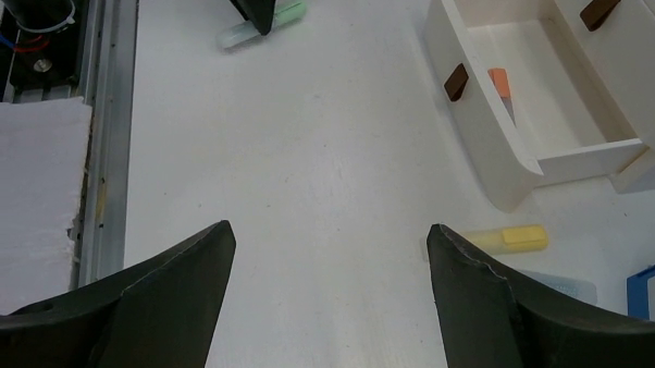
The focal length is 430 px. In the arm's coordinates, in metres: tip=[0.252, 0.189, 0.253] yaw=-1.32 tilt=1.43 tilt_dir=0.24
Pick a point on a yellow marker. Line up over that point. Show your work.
Yellow marker: pixel (520, 240)
Going straight down, the gripper lands at: (321, 354)
Error right in the image: about 0.179 m
Error up in the image: about 0.098 m
Image right, in the arm's axes = (cos(yaw), sin(yaw)) = (cos(-1.32), sin(-1.32)) = (0.248, -0.969)
Image up, in the arm's axes = (-sin(yaw), cos(yaw)) = (0.969, 0.248)
Move = error right * image right + error up * image up = 0.179 * (0.248, -0.969) + 0.098 * (0.969, 0.248) = (0.139, -0.149) m
Target = tip + move = (0.252, 0.189) + (0.139, -0.149) = (0.391, 0.040) m
Length of the move = sqrt(0.139^2 + (-0.149)^2) = 0.204 m
Lined up before moving (within 0.02 m)? 0.204 >= 0.02, so no
